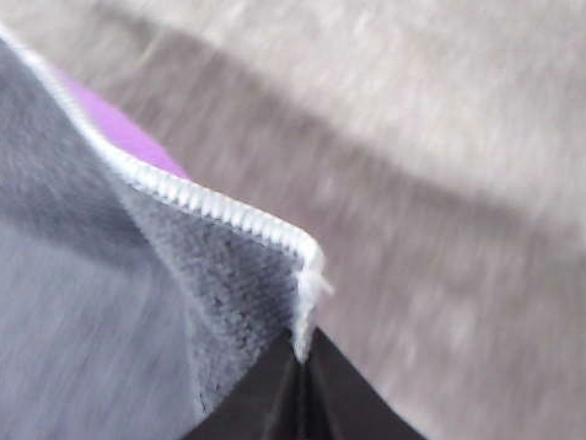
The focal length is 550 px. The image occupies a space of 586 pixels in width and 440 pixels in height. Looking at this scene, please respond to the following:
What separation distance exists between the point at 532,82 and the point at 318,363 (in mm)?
124

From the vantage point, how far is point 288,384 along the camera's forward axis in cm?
9.8

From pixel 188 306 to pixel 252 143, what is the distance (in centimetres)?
7.0

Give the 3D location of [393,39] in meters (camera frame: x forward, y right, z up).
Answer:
(0.203, 0.037, 0.066)

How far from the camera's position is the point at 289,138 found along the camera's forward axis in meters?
0.21

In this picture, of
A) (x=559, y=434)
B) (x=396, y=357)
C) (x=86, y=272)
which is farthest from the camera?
(x=86, y=272)

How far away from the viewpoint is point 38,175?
208 mm

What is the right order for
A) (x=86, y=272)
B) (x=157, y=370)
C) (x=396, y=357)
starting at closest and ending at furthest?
(x=396, y=357), (x=157, y=370), (x=86, y=272)

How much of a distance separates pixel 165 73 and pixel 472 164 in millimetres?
142

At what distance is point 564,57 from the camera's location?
17.5cm

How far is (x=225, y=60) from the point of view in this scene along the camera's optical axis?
235 mm

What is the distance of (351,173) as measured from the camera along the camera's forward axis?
198mm

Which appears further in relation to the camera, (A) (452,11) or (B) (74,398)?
(B) (74,398)

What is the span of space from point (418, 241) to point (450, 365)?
0.04 meters

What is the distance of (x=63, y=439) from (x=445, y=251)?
0.533 ft

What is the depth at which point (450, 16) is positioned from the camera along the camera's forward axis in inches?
7.69

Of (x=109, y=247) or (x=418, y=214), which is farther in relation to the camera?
(x=109, y=247)

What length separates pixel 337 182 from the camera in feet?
0.65

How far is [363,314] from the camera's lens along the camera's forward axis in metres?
0.18

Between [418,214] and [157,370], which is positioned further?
[157,370]

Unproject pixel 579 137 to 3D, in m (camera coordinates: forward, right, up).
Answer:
(0.168, 0.087, 0.025)

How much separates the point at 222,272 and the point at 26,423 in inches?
5.46

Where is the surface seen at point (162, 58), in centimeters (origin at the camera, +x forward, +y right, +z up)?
(25.1, -5.9, 7.3)
